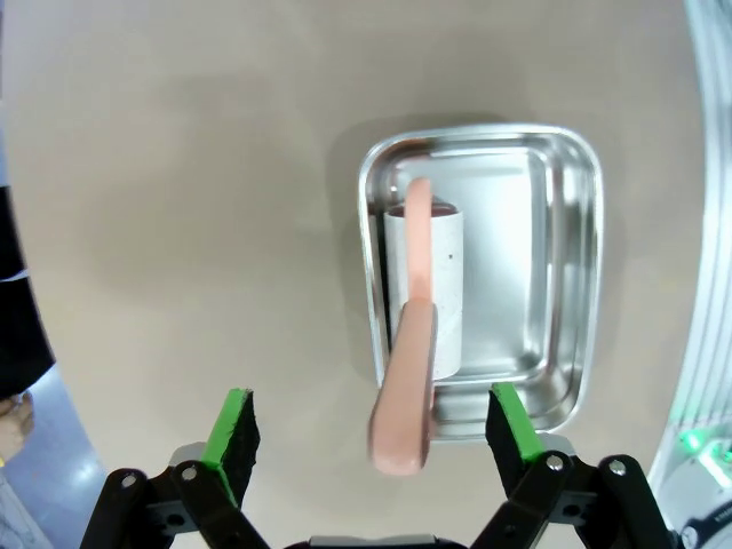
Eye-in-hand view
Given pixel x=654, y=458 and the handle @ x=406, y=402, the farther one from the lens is pixel x=654, y=458.
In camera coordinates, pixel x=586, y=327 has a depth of 21.6 centimetres.
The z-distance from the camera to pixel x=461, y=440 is 24.4 centimetres.
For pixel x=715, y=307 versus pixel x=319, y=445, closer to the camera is pixel x=319, y=445.
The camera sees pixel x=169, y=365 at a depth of 32.4 centimetres.
